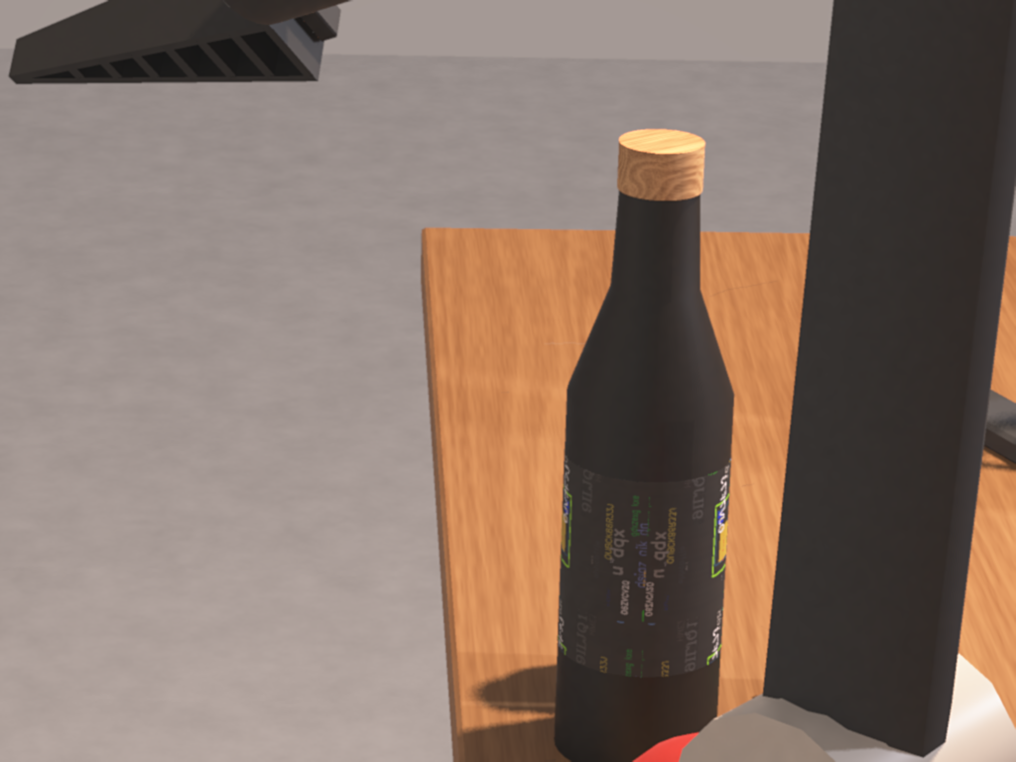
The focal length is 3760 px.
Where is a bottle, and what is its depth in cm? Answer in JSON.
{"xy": [645, 478], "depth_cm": 132.2}
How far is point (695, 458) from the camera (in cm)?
132.4
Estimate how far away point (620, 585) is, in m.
1.338
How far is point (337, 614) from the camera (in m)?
3.793
